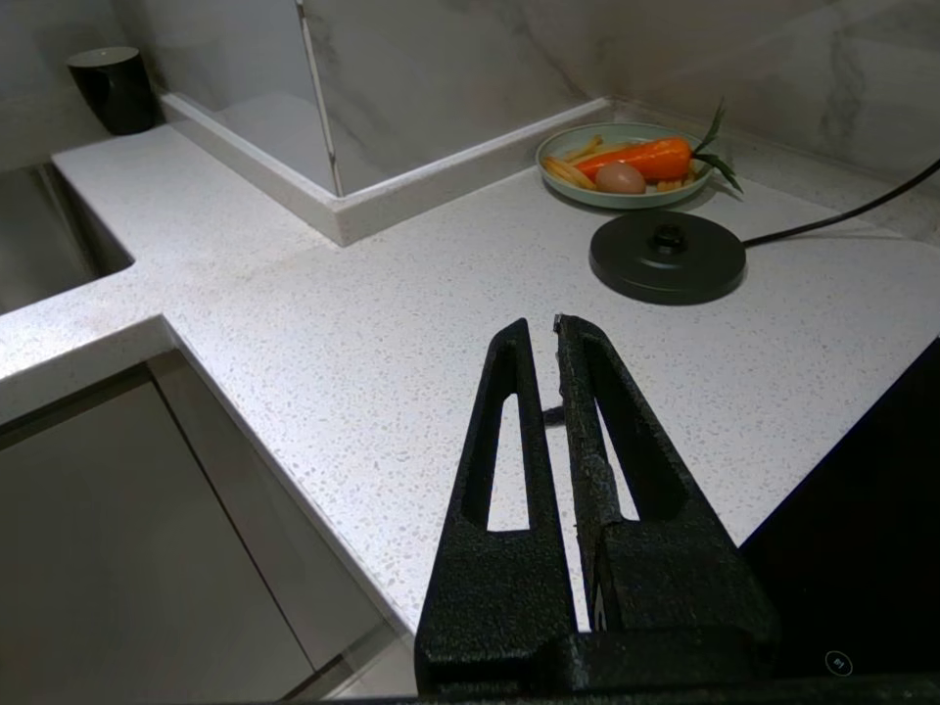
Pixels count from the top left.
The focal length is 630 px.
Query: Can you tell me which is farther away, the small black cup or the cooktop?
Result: the small black cup
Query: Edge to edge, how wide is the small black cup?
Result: approximately 82 mm
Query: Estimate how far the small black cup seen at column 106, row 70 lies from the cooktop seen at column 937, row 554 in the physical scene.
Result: approximately 975 mm
